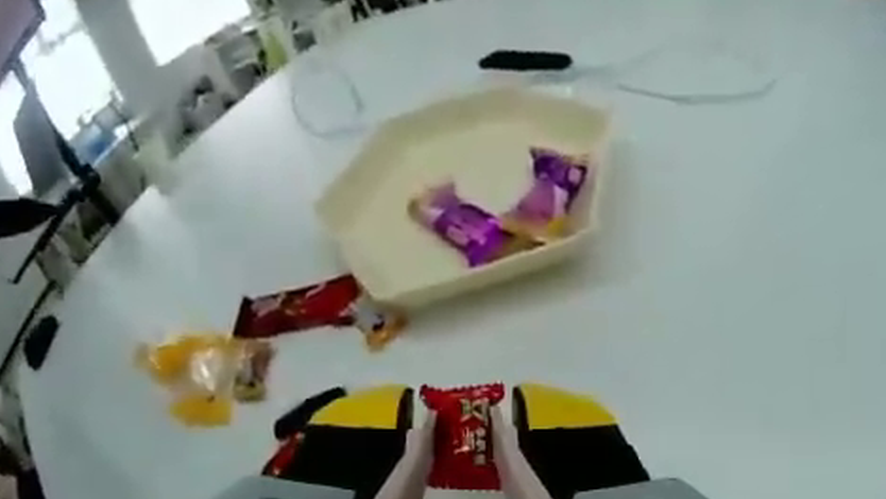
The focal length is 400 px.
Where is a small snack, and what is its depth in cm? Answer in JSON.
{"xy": [463, 223], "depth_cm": 23.8}
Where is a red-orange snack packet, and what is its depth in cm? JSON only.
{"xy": [463, 462], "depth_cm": 9.6}
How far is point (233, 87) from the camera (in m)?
3.82
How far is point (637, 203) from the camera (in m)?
0.24
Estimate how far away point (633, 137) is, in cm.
28.9
